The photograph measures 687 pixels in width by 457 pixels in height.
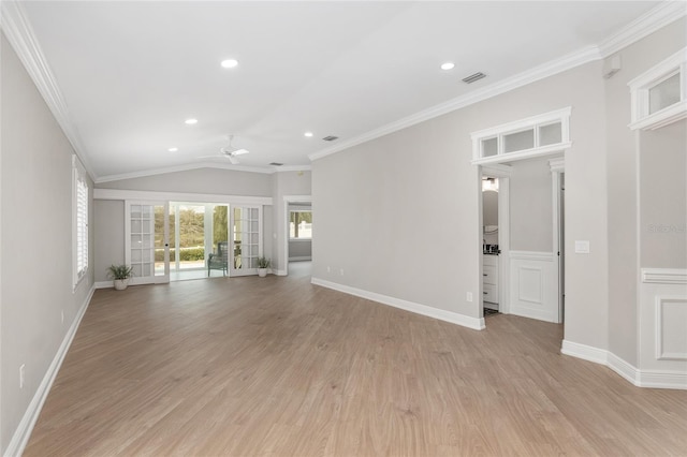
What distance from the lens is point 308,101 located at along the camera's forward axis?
16.0 ft

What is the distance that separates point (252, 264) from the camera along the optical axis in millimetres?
10414

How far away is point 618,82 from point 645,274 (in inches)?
69.2

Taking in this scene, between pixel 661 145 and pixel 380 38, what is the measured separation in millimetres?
2572

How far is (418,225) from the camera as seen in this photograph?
5.66m

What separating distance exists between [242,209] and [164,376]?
282 inches

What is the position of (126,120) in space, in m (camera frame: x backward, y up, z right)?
(-4.55, 1.33, -2.67)

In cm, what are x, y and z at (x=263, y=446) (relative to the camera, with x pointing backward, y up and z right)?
(-227, -134, -49)

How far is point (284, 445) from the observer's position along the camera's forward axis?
7.49 feet

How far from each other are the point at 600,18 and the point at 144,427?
4685mm

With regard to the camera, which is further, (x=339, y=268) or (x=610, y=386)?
(x=339, y=268)

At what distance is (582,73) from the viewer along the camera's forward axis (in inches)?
147

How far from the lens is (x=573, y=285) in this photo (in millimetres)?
3795

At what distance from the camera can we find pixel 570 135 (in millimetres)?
3814

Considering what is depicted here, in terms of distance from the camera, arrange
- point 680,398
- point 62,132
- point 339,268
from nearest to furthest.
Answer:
point 680,398 → point 62,132 → point 339,268

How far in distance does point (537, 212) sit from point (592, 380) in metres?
2.74

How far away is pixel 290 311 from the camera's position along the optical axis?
592cm

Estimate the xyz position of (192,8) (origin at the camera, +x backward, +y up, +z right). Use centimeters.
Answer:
(-238, 142, -97)

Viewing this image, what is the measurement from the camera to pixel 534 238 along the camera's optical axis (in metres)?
5.38

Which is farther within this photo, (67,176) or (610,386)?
(67,176)

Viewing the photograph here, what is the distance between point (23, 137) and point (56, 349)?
7.16 feet

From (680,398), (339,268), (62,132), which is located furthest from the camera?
(339,268)

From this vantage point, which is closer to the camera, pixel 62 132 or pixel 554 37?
pixel 554 37
